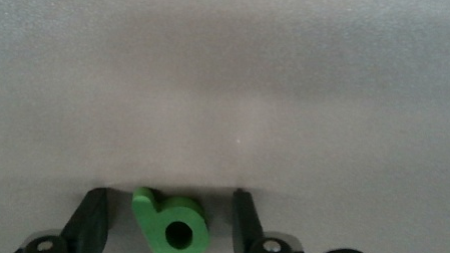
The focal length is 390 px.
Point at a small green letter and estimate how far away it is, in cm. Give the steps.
Pixel: (172, 224)
Opposite edges: (143, 234), (200, 207)
Apparent size = √((200 − 143)² + (234 − 207)²) = 63 px
Actual size ≈ 2.4 cm
Distance = focal length × actual size ÷ apparent size = 390 × 2.4 ÷ 63 = 14.9 cm
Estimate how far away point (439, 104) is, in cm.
15.1
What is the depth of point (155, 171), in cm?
15.2
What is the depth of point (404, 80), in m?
0.149
